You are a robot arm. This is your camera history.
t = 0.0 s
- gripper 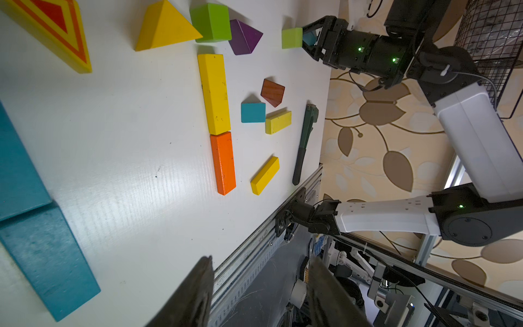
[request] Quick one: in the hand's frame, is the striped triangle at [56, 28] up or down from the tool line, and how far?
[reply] Up 0.106 m
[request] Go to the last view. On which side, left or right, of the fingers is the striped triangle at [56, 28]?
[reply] Left
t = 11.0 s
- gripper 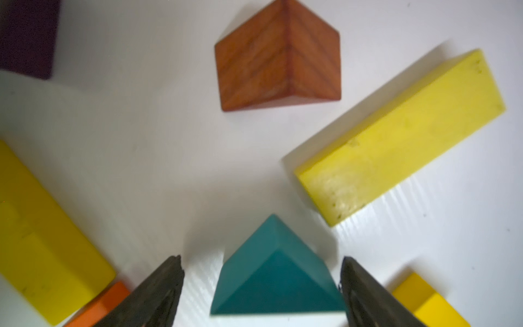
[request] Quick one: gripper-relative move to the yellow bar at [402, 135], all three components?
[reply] Right 0.061 m, then up 0.062 m, then forward 0.013 m
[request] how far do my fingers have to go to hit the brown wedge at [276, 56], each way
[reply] Right 0.006 m, then up 0.090 m, then forward 0.012 m
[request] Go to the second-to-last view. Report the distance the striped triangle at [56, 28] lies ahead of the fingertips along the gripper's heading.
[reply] ~0.068 m
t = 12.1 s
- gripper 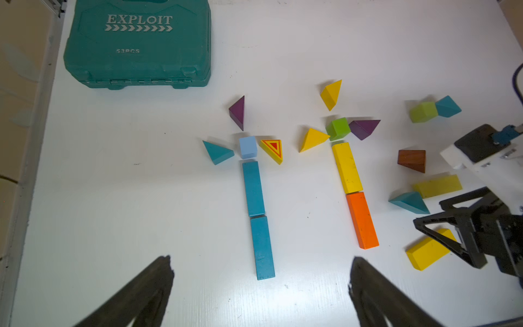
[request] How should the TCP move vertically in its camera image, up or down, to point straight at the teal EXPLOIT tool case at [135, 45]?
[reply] Up
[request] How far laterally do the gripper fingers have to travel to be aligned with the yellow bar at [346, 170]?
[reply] Right 0.161 m
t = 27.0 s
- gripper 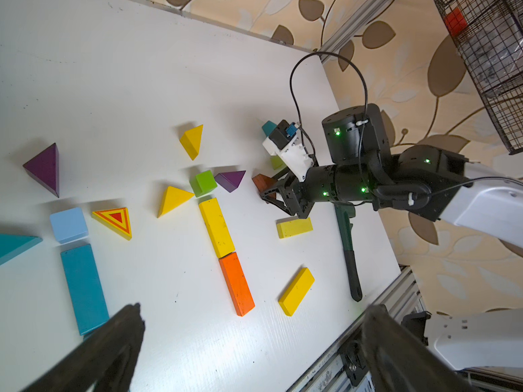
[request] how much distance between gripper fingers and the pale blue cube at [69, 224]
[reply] ~0.264 m
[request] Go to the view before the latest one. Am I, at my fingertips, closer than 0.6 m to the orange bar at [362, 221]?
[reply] Yes
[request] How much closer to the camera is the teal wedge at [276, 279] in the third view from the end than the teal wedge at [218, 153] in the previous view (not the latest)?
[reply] 0.247 m
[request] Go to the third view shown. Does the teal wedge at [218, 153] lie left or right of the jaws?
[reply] Left
